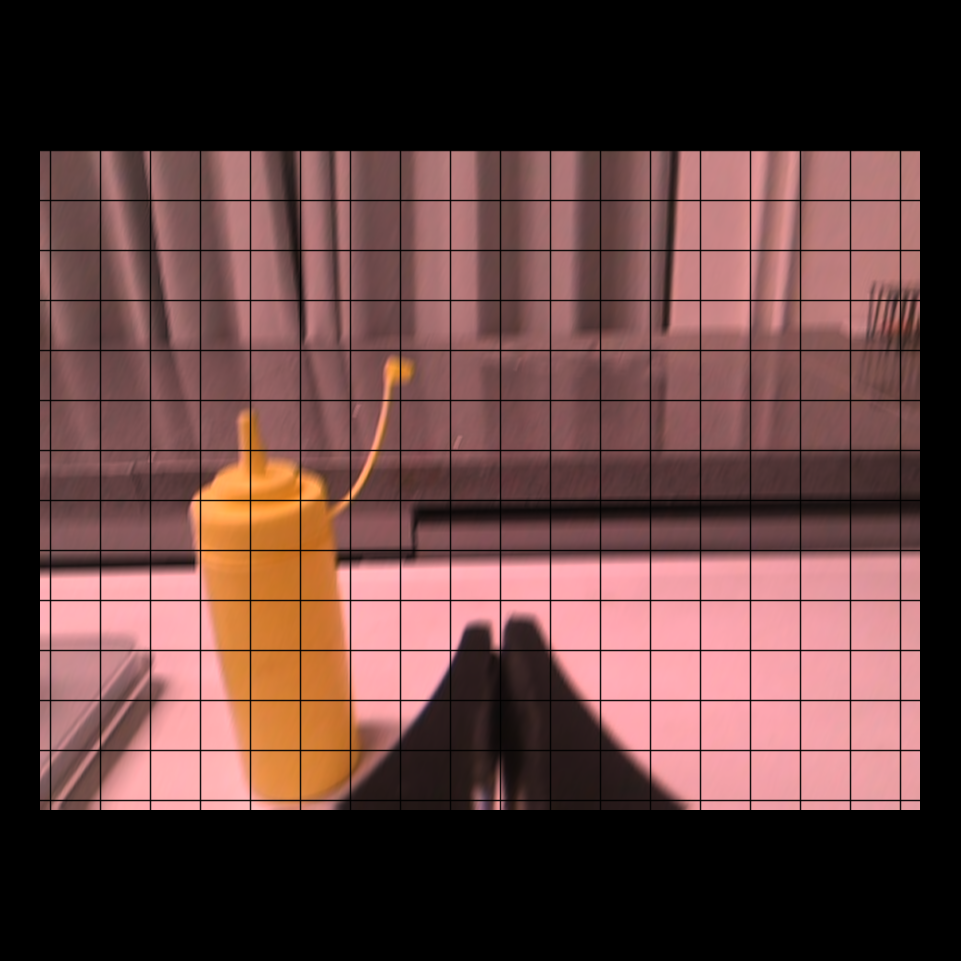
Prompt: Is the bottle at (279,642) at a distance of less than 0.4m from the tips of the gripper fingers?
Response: Yep

